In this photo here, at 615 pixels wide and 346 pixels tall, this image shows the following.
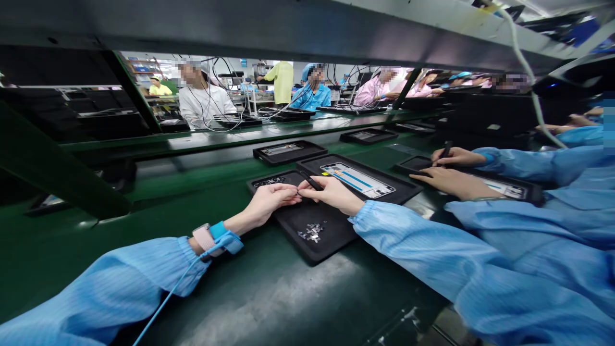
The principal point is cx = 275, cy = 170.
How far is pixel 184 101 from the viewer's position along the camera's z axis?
4.048ft

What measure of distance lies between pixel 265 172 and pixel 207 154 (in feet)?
0.970

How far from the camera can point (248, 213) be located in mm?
212

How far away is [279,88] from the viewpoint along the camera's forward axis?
2.855m

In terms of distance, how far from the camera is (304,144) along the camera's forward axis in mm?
626

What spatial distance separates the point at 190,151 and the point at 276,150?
375 millimetres

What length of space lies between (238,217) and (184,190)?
0.228m

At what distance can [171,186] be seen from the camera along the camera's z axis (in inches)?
14.82

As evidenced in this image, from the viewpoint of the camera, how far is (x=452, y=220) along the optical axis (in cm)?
30.0

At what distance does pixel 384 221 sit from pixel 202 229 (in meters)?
0.234

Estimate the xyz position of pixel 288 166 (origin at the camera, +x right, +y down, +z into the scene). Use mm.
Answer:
(43, -17, 484)

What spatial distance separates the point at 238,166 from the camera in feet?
1.649

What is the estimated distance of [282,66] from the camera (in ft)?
8.673

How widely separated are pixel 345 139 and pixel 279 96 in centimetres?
269.2

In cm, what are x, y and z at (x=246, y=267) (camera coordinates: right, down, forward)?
(-3.9, 17.7, 20.8)

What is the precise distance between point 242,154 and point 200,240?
0.458 meters

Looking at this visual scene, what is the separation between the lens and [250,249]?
0.231m

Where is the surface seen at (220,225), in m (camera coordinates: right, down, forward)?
(-0.072, 0.096, 0.199)
